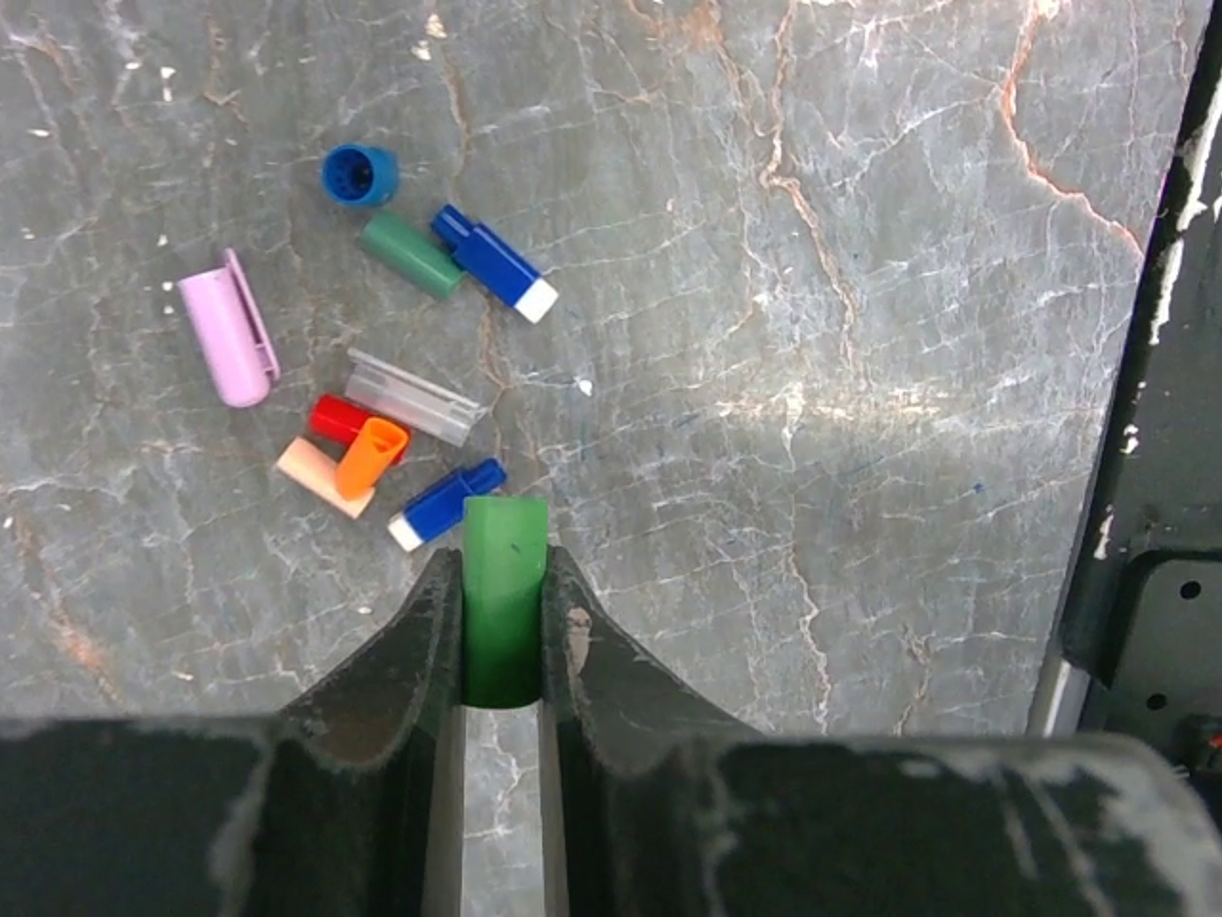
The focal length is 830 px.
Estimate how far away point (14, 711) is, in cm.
30.0
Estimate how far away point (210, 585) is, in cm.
28.2
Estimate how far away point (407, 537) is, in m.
0.26
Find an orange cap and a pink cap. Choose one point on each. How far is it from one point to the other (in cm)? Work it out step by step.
Orange cap: at (380, 440), depth ≈ 24.6 cm
Pink cap: at (218, 297), depth ≈ 23.3 cm
Gap across the image ≈ 6.0 cm
Depth gap = 24.6 - 23.3 = 1.3 cm
Distance = √(gap across the image² + depth gap²) = √(6.0² + 1.3²) = 6.1 cm
